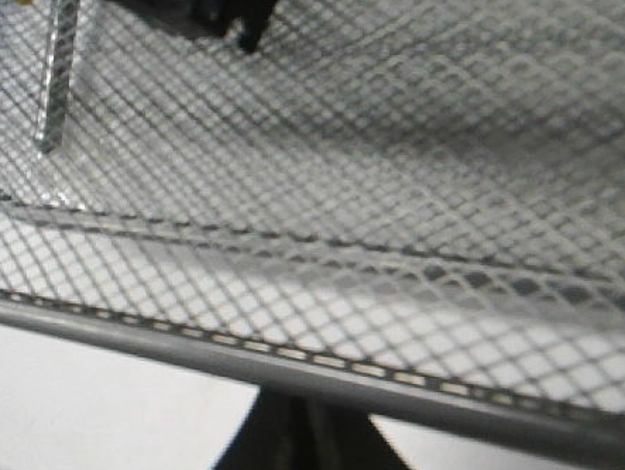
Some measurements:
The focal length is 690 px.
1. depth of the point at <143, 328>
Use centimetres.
approximately 11 cm
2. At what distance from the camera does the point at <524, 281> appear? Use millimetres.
approximately 187 mm
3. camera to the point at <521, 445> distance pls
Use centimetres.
approximately 9 cm
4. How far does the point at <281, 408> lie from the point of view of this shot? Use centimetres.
approximately 10 cm
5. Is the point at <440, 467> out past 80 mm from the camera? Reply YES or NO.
YES
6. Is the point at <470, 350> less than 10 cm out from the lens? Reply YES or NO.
NO
